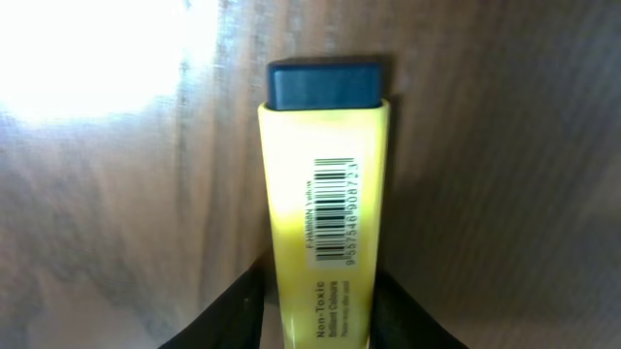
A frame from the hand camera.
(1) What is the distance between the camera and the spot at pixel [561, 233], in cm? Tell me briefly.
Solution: Roughly 9.0 centimetres from the viewpoint.
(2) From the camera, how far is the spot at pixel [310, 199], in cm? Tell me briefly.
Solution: I'd estimate 6.7 centimetres.
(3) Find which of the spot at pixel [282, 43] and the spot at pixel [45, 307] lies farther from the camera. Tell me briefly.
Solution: The spot at pixel [45, 307] sits farther back.
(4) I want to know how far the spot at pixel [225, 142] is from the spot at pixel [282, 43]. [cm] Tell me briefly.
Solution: I get 2.6 centimetres.
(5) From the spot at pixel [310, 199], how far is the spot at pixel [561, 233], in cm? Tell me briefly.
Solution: I get 7.7 centimetres.
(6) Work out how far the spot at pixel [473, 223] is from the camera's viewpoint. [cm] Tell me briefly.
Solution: Depth: 8.8 centimetres.
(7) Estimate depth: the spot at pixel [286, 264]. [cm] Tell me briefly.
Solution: The camera is 7.4 centimetres from the spot at pixel [286, 264].
